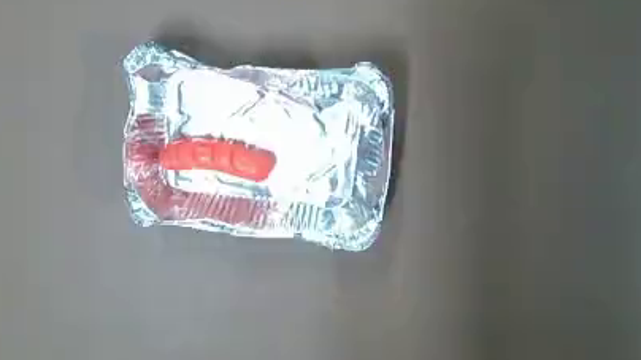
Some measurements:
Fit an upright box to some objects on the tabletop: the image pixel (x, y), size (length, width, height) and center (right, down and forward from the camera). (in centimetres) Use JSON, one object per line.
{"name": "silver foil tray", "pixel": [327, 135], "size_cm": [22.5, 15.2, 4.7], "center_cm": [-5.4, -2.9, 53.7]}

